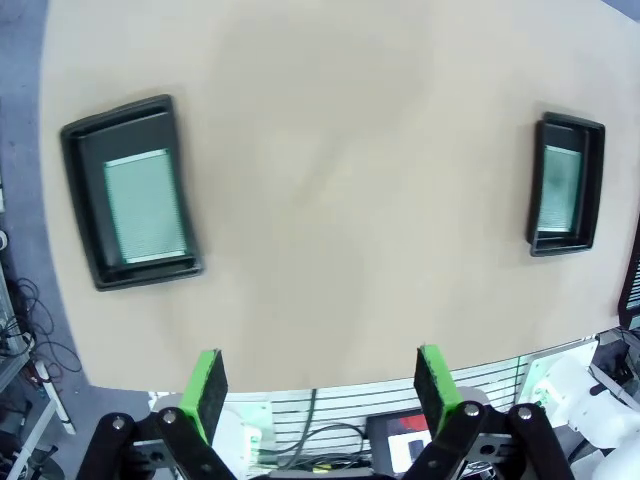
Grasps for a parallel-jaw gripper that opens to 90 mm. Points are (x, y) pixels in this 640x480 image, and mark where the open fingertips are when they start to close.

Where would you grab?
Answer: [[159, 202], [209, 193]]

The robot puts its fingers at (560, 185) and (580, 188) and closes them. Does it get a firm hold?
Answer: No

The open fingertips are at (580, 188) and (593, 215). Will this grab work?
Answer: Yes

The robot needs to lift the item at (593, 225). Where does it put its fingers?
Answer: [[568, 257], [573, 227]]

